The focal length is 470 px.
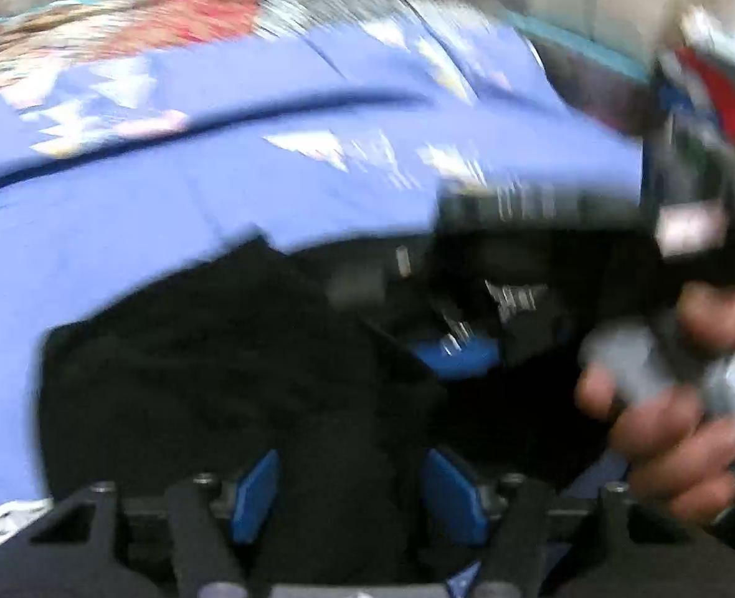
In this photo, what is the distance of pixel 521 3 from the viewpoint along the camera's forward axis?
860 mm

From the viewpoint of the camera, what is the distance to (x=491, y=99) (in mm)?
723

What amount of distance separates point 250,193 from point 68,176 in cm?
24.3

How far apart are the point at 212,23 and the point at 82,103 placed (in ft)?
0.88

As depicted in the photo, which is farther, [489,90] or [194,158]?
[489,90]

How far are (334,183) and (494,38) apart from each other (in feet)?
1.96

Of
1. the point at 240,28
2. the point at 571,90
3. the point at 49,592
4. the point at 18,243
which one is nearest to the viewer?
the point at 49,592

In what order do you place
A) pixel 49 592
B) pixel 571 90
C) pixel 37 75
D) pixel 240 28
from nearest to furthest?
pixel 49 592
pixel 37 75
pixel 240 28
pixel 571 90

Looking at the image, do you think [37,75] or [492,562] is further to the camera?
[37,75]

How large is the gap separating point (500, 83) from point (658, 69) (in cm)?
31.9

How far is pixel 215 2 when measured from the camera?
77.0 centimetres

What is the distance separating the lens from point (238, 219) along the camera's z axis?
1.329 ft

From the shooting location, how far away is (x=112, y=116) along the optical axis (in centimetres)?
50.3

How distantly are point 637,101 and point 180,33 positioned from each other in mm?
796

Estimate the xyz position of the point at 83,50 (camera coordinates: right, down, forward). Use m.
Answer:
(-0.428, -0.396, 0.543)

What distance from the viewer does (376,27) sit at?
72.5 centimetres

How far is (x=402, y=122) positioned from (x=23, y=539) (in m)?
0.64

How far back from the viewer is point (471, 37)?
0.78 m

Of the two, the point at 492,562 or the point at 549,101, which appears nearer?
the point at 492,562

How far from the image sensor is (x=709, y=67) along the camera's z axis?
568 mm

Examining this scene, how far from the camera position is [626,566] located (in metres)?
0.06

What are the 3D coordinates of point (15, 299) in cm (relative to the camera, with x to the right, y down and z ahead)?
(-28.9, -0.9, 30.3)

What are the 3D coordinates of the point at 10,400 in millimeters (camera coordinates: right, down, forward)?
(-232, 59, 231)
